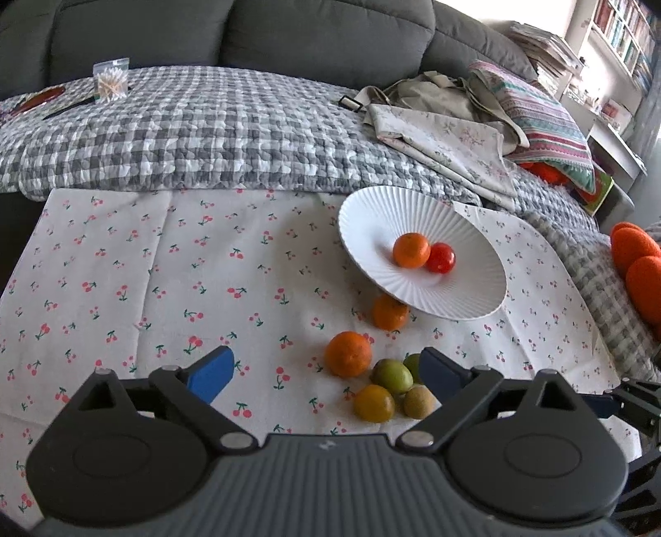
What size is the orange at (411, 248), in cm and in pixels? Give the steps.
Real size ≈ 3.9 cm
Edge pixels: (411, 232), (411, 268)
Size in pixels = 268 − 232 = 36 px
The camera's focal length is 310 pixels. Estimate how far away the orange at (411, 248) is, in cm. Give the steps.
Depth = focal length × real size ÷ size in pixels = 310 × 3.9 ÷ 36 = 33.6 cm
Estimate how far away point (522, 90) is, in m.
0.583
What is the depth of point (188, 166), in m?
0.340
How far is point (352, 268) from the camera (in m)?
0.328
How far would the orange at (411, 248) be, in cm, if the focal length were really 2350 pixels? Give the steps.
Depth = focal length × real size ÷ size in pixels = 2350 × 3.9 ÷ 36 = 254.6 cm
